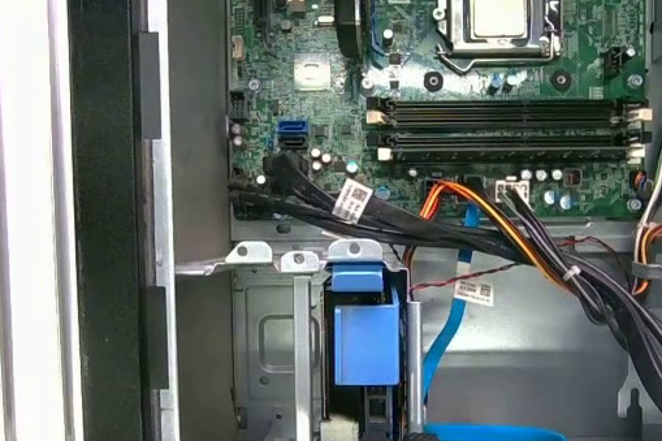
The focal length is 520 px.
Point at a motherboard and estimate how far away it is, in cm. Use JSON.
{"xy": [406, 63], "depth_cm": 30.3}
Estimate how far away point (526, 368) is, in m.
0.329
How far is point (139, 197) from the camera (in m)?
0.153
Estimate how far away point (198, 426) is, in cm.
23.9
